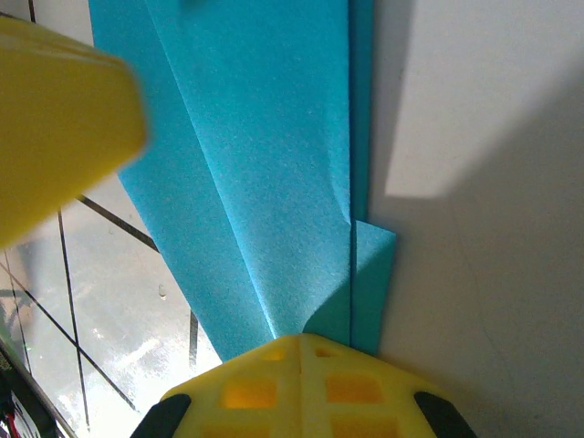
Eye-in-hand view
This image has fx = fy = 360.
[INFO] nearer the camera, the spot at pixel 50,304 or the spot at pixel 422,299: The spot at pixel 422,299.
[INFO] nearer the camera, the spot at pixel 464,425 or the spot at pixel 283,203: The spot at pixel 464,425.
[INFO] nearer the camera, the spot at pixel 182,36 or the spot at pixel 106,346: The spot at pixel 182,36.
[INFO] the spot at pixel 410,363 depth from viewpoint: 7.6 cm.
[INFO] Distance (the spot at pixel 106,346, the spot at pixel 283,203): 14.9 cm.
